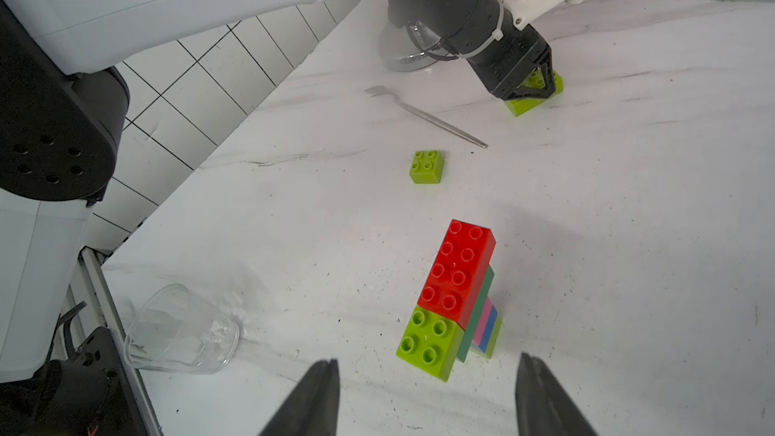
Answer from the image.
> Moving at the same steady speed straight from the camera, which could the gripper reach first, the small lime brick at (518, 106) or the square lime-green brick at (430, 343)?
the square lime-green brick
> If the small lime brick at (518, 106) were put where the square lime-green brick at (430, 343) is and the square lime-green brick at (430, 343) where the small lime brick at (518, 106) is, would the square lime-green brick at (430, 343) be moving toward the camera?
no
